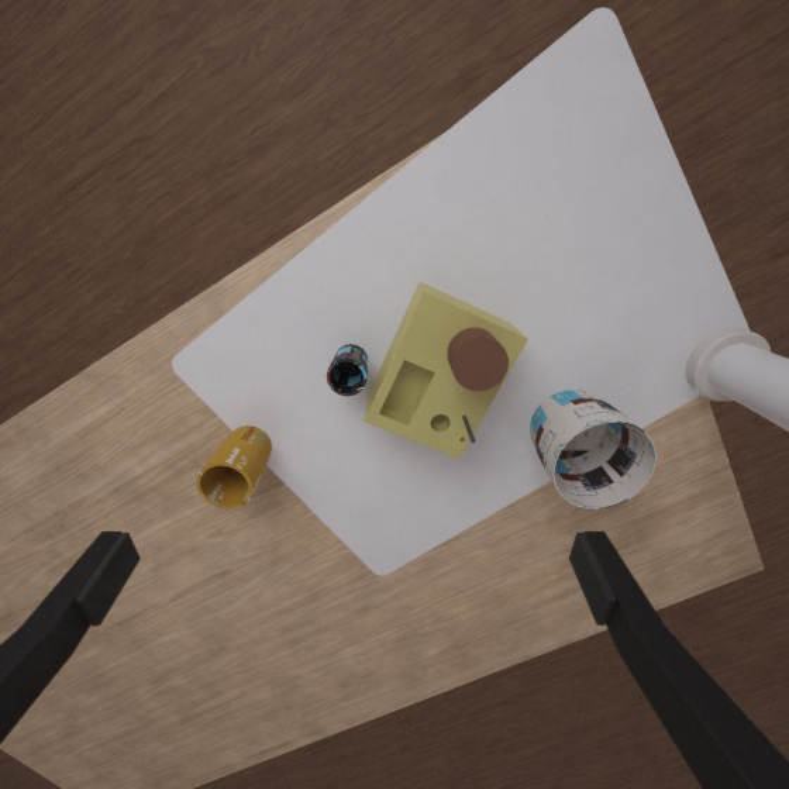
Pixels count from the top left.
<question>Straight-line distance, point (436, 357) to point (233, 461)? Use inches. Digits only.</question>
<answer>10.0</answer>
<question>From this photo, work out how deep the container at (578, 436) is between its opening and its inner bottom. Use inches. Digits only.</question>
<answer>3.9</answer>
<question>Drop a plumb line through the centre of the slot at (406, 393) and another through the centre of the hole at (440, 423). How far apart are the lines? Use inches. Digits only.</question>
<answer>2.1</answer>
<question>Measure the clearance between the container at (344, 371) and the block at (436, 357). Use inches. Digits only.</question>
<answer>0.6</answer>
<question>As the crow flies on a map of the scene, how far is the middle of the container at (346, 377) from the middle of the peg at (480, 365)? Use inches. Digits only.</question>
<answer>5.4</answer>
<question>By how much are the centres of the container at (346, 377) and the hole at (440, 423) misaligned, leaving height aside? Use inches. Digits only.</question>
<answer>4.5</answer>
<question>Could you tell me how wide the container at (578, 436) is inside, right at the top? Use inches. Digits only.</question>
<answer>4.3</answer>
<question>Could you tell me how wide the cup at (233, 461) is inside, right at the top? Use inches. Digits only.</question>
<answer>2.1</answer>
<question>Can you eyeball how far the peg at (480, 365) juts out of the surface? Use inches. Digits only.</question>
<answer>1.6</answer>
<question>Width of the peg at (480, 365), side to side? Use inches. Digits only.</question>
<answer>2.1</answer>
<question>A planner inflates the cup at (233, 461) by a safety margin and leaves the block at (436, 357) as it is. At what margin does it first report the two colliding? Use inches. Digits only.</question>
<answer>5.6</answer>
